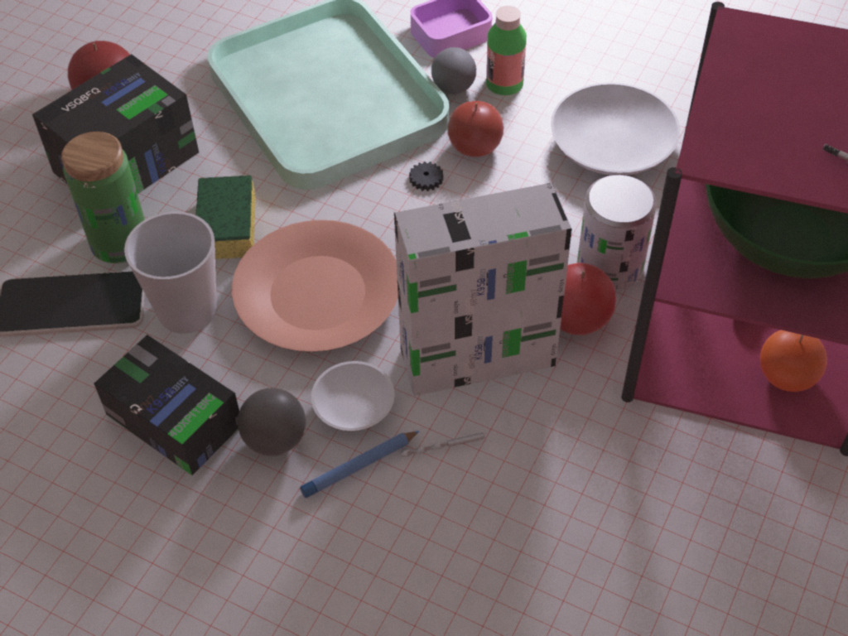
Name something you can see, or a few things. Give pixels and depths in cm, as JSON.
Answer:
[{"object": "plate", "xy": [315, 285], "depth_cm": 135.0}, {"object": "ball", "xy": [454, 70], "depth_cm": 149.5}]

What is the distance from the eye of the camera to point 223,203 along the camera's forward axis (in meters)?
1.38

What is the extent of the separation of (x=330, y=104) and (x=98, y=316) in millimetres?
406

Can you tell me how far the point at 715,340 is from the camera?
51.01 inches

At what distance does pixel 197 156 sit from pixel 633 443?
2.064ft

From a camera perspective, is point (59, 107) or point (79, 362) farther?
point (59, 107)

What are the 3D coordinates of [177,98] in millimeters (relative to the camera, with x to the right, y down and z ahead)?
(-281, -251, 1402)

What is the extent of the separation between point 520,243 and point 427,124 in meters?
0.40

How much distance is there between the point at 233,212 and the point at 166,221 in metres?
0.11

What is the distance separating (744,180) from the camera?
99.3cm

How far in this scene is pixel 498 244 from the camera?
3.625 ft

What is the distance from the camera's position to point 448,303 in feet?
3.79

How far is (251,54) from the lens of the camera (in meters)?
1.59

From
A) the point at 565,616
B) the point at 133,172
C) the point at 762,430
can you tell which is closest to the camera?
the point at 565,616

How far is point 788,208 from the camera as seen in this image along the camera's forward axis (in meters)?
1.19

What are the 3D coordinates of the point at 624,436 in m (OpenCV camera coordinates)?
(0.201, 0.118, 1.232)

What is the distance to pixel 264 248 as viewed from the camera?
1.37 m

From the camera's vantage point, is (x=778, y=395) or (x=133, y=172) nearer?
(x=778, y=395)
